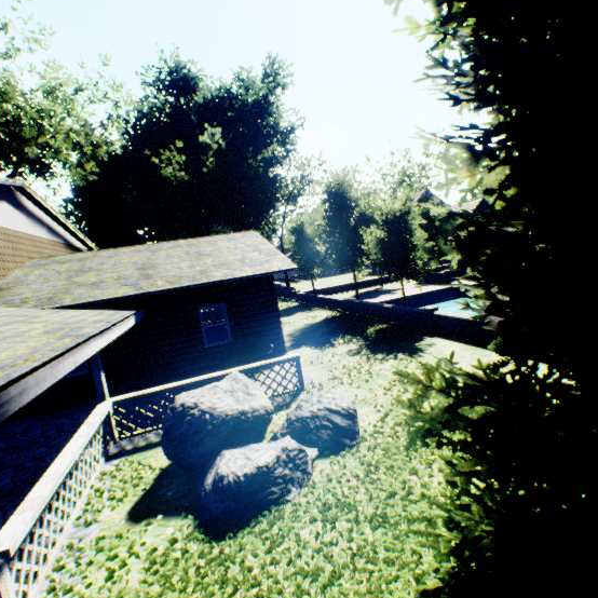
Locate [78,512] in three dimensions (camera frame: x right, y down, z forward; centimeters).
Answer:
(-376, 365, 613)

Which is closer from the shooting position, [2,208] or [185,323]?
[185,323]

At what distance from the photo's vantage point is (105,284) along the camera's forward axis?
12399 mm

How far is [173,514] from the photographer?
5.69 meters

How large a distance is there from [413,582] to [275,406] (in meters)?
5.74

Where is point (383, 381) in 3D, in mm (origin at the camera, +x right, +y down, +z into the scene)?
(2402, 2313, 9632)

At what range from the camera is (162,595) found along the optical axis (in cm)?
424

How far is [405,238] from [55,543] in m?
16.0

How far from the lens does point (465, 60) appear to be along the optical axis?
13.8ft

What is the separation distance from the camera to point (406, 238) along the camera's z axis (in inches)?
659

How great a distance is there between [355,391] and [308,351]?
5081 millimetres

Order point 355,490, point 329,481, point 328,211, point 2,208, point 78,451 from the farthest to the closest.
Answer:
point 328,211, point 2,208, point 78,451, point 329,481, point 355,490

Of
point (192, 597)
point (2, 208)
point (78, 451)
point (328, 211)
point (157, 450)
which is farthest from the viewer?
point (328, 211)

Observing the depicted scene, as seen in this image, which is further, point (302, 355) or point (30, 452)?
point (302, 355)

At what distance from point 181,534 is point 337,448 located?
2.91 meters

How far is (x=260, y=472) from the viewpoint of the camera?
215 inches

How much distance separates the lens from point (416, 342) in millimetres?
12827

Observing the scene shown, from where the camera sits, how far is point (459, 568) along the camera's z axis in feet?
12.5

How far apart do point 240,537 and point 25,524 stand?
2611 millimetres

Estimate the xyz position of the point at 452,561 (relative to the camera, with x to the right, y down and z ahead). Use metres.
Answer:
(1.77, 3.01, 3.93)

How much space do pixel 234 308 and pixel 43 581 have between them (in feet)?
31.8

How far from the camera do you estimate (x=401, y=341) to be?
43.2ft

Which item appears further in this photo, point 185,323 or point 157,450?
point 185,323
